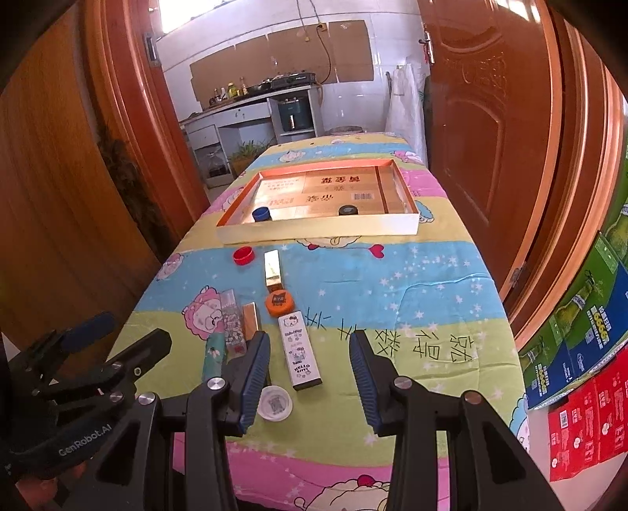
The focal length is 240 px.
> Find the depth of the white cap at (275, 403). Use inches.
7.1 in
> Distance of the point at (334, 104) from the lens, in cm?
178.6 cm
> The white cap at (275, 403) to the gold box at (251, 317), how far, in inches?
3.7 in
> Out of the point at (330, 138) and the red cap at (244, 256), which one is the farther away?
The point at (330, 138)
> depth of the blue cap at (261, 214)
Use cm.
39.6 cm
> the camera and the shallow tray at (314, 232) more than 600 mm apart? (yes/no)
No
